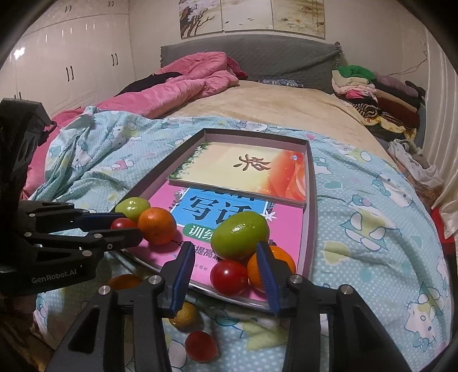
Is the green fruit seen at (236, 238) too wide to fit between the fingers when they open to 9 centimetres? -> No
Across the image, toward the orange seen at (156, 224), which way does the green fruit seen at (236, 238) need to go? Left or right? -> left
Which side of the image would the orange seen at (156, 224) move toward on its way to the red tomato seen at (228, 275), the left or the right? -> right
